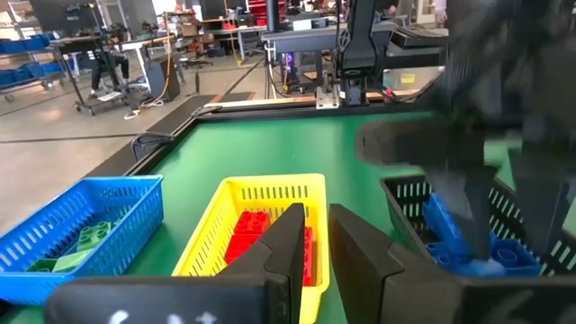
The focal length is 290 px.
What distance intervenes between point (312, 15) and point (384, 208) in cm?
97.2

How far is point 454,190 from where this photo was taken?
17.4 centimetres

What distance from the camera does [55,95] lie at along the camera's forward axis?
4870mm

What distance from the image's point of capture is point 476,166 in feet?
0.550

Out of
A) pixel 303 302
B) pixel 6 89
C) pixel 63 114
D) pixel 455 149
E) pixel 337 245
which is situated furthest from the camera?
pixel 6 89

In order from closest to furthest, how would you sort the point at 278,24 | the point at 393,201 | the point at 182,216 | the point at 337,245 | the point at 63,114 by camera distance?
the point at 337,245 < the point at 393,201 < the point at 182,216 < the point at 278,24 < the point at 63,114

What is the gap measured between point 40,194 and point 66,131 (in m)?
1.511

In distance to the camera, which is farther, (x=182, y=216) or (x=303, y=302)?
(x=182, y=216)

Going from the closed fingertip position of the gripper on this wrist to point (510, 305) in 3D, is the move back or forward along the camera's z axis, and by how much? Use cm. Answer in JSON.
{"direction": "back", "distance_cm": 7.4}

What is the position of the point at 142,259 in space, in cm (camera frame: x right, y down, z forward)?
(-16.0, 10.2, 31.4)

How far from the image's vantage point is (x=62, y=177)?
2.348 m

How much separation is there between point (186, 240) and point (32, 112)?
17.558 ft

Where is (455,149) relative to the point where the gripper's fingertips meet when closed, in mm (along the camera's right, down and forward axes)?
(86, -28, 59)

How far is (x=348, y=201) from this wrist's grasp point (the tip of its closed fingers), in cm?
27.2

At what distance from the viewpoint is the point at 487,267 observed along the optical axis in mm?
226

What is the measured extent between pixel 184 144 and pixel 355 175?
14.04 inches

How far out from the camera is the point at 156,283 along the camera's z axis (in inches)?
1.34

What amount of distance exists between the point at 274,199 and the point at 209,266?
0.103 m

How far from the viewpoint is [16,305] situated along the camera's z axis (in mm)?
274

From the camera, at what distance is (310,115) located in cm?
65.7

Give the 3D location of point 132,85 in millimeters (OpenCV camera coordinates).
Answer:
(-2115, -1064, 3876)

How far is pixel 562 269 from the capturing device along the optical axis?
0.211 meters

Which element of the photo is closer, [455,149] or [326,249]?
[455,149]

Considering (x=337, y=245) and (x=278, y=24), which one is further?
(x=278, y=24)

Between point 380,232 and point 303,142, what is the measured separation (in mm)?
468

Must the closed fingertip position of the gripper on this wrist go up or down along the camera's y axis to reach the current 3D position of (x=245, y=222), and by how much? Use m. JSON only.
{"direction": "down", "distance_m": 0.043}

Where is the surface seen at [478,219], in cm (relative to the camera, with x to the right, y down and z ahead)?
(11.6, 3.3, 17.9)
